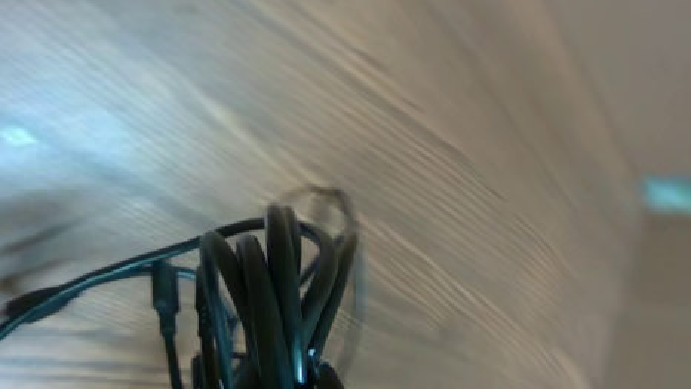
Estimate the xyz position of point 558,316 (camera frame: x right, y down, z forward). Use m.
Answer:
(0.318, 0.185, 0.749)

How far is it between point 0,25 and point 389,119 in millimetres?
305

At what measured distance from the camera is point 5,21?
0.772 feet

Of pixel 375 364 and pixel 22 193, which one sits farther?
pixel 375 364

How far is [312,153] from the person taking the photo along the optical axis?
38.8cm

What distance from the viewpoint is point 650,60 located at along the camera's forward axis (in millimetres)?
690

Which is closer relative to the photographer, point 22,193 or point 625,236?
point 22,193

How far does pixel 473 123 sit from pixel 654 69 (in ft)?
1.083

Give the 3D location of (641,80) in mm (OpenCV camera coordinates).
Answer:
(415, -159, 728)

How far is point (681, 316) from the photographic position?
0.880m

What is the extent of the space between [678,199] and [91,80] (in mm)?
1055

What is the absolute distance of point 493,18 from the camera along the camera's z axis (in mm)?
558

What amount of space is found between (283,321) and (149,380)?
0.263m

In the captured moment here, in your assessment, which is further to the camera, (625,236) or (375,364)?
(625,236)

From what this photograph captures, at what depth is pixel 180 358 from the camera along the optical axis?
31.6 cm

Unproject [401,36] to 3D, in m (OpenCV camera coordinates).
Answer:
(0.049, -0.143, 0.453)

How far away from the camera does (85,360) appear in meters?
0.271

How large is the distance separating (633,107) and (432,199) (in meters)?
0.469

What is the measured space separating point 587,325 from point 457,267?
0.424 meters

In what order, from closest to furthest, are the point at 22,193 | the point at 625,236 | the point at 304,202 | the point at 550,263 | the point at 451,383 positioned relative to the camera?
the point at 22,193 < the point at 304,202 < the point at 451,383 < the point at 550,263 < the point at 625,236

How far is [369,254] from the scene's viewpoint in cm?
44.3

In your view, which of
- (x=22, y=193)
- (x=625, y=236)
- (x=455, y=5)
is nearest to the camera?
(x=22, y=193)

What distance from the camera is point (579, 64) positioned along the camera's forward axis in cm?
72.5
